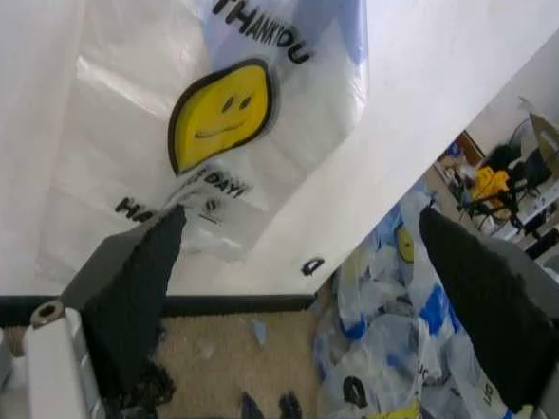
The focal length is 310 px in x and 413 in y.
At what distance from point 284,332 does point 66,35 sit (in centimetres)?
64.5

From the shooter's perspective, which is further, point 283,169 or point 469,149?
point 469,149

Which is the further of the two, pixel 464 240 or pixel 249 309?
pixel 249 309

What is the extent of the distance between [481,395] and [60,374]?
85.7cm

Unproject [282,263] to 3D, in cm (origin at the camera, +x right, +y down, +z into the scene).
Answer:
(0.7, 8.7, 66.1)

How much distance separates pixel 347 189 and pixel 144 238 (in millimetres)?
514

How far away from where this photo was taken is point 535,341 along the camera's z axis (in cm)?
7.5

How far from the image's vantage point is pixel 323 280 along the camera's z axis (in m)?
0.810

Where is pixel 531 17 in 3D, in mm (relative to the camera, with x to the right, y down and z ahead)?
(397, -226, 491)

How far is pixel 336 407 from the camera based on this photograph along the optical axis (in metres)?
0.671

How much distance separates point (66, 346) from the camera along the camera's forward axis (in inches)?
2.61

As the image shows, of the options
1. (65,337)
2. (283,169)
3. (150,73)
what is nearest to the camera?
(65,337)

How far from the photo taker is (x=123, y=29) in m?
0.240

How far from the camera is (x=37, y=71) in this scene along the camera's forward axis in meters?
0.261

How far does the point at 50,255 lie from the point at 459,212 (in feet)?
11.517

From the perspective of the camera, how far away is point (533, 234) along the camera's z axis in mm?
2124

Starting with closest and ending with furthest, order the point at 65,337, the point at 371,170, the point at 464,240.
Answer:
the point at 65,337 → the point at 464,240 → the point at 371,170

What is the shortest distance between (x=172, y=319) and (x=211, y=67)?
0.445 meters

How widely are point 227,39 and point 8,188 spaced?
260mm

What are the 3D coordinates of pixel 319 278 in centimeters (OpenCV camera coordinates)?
(10.4, 13.4, 79.2)

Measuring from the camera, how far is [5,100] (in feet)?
0.869

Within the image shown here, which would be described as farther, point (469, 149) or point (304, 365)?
point (469, 149)

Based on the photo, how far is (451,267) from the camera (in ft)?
0.346
